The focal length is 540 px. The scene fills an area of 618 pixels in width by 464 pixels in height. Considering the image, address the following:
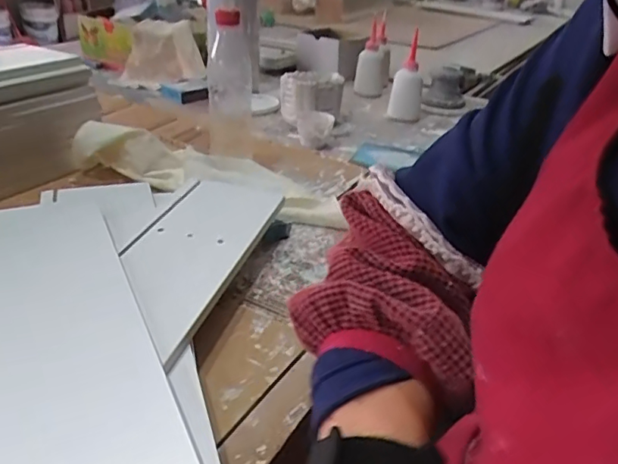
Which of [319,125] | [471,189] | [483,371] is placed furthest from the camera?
[319,125]

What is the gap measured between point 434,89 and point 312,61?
0.974 ft

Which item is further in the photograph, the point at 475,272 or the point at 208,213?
the point at 208,213

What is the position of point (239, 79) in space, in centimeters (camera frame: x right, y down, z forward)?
(-10.6, -23.1, 82.7)

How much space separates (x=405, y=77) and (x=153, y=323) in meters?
0.724

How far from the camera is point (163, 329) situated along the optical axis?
57.5 centimetres

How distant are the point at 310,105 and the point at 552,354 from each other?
0.848 meters

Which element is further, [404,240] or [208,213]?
[208,213]

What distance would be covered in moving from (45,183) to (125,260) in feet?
0.988

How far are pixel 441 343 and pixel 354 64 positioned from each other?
108.9cm

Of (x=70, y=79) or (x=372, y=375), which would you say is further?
(x=70, y=79)

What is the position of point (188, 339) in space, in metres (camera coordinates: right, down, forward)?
(-0.093, 0.083, 0.419)

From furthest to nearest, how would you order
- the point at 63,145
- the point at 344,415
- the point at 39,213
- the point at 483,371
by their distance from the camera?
1. the point at 63,145
2. the point at 39,213
3. the point at 344,415
4. the point at 483,371

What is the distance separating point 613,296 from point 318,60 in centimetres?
115.8

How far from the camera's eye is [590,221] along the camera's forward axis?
151 millimetres

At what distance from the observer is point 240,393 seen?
0.427m

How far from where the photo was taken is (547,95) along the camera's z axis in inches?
9.33

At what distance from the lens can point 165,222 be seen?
555mm

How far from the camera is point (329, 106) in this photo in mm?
986

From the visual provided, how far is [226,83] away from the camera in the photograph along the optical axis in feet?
2.557

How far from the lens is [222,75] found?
758 mm

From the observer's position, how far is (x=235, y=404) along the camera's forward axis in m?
0.418

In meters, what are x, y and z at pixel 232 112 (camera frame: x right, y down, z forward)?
(-0.119, -0.185, 0.841)
